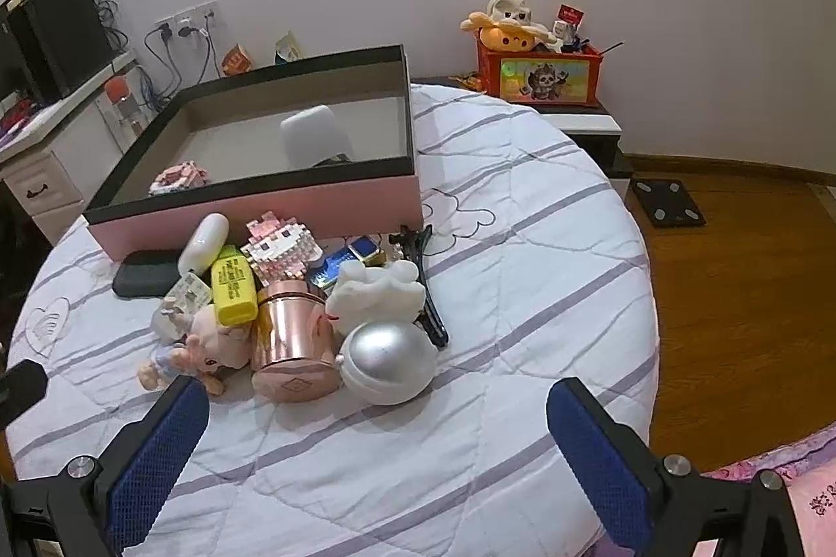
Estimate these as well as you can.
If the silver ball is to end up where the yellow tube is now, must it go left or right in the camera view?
Left.
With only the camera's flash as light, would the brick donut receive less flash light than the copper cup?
Yes.
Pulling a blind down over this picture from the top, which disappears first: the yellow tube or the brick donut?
The brick donut.
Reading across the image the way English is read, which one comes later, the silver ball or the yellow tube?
The silver ball.
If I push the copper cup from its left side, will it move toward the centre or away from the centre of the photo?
Toward the centre.
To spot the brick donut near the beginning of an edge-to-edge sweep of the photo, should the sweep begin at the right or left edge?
Left.
